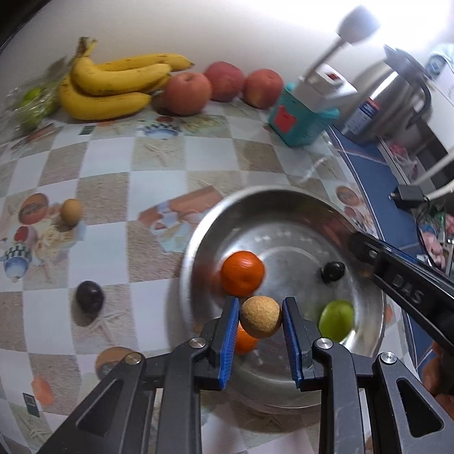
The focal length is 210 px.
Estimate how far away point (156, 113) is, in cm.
24.8
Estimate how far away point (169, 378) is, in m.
0.058
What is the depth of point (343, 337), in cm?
19.0
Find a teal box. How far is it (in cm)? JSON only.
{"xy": [298, 125], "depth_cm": 27.9}
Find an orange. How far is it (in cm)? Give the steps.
Position in the image: (243, 270)
Edges: (224, 289), (258, 258)
Span in the image = sqrt((258 - 224)**2 + (289 - 258)**2) = 46 px
Actual span ~ 4.0 cm
Distance from the camera = focal length * actual span / span in the image = 210 * 4.0 / 46 = 18.3 cm
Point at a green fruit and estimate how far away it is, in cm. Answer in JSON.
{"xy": [336, 320], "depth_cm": 19.3}
